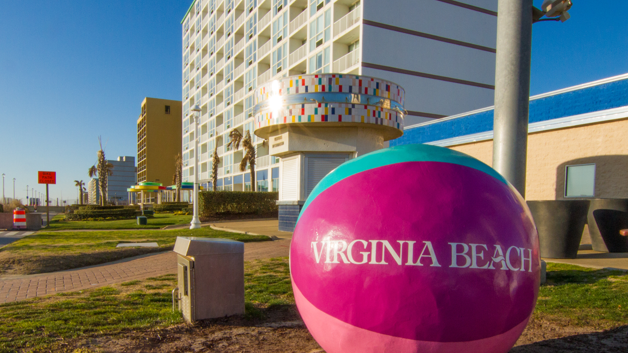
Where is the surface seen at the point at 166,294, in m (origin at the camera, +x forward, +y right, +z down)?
(6.68, -2.32, 1.85)

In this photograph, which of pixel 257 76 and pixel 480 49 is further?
pixel 257 76

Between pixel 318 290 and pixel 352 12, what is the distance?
33.7 meters

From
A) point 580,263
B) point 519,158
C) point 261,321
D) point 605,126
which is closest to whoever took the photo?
point 261,321

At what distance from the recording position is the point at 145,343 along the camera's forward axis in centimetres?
436

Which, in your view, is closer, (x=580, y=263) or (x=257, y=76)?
(x=580, y=263)

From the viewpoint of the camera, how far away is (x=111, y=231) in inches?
805

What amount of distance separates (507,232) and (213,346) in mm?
2989

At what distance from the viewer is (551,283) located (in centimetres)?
688

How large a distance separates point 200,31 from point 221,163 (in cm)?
2599

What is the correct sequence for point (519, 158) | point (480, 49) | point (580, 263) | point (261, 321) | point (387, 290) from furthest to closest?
point (480, 49), point (580, 263), point (519, 158), point (261, 321), point (387, 290)

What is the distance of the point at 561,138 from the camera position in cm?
1939

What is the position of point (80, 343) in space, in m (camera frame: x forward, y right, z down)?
(4.29, -2.37, 1.70)

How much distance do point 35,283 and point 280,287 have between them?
4705 millimetres

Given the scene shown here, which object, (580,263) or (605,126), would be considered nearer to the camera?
(580,263)

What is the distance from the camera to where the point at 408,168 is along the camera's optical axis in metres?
3.16

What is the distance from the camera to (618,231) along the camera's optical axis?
9.75m

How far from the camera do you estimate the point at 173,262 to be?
10225 mm

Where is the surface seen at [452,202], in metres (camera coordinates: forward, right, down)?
(2.91, 0.92, 0.17)

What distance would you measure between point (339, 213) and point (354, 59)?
1265 inches

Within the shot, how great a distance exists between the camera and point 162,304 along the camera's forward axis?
602cm

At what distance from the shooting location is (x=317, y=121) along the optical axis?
1594cm

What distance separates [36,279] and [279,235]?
8.94m
